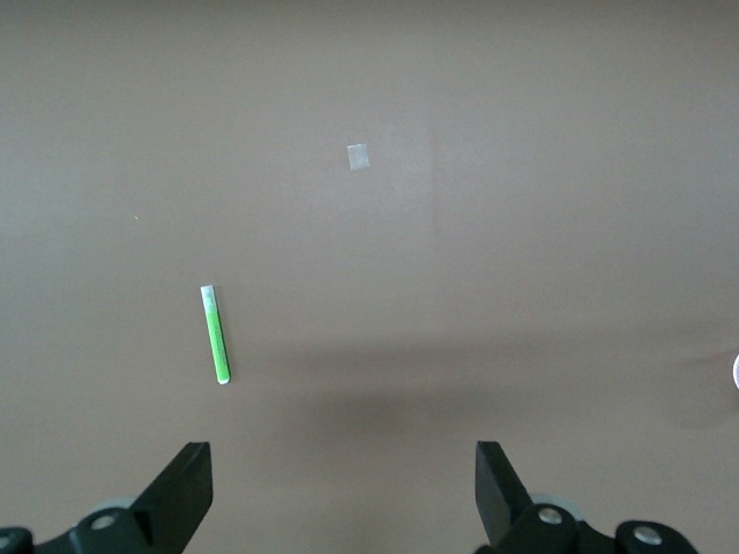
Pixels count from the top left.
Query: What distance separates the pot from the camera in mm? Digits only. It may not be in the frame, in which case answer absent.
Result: absent
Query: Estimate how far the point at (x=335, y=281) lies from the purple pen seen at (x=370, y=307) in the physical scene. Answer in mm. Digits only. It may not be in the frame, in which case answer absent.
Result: absent
